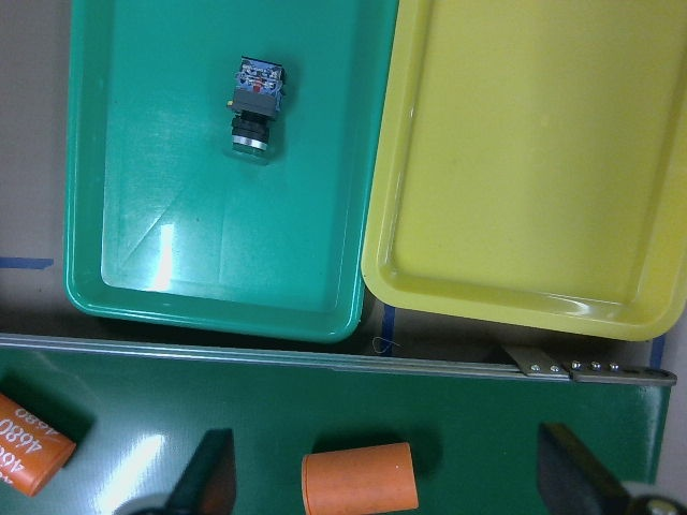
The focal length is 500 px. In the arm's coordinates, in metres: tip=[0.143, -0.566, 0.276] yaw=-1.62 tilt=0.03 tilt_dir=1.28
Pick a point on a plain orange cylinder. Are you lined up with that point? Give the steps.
Plain orange cylinder: at (368, 480)
Spot straight below the gripper: (371, 293)
Error right in the picture: about -0.005 m
Error up in the picture: about -0.120 m
Picture right, in the arm's axes = (cos(yaw), sin(yaw)) = (cos(-1.62), sin(-1.62)) = (-0.049, -0.999)
Picture up, in the arm's axes = (-sin(yaw), cos(yaw)) = (0.999, -0.049)
Move = error right * picture right + error up * picture up = -0.005 * (-0.049, -0.999) + (-0.120) * (0.999, -0.049) = (-0.120, 0.011) m
New position = tip + move = (0.143, -0.566) + (-0.120, 0.011) = (0.023, -0.555) m
Distance to move = sqrt((-0.120)^2 + 0.011^2) = 0.121 m
Lined up (within 0.02 m)? 0.121 >= 0.02, so no
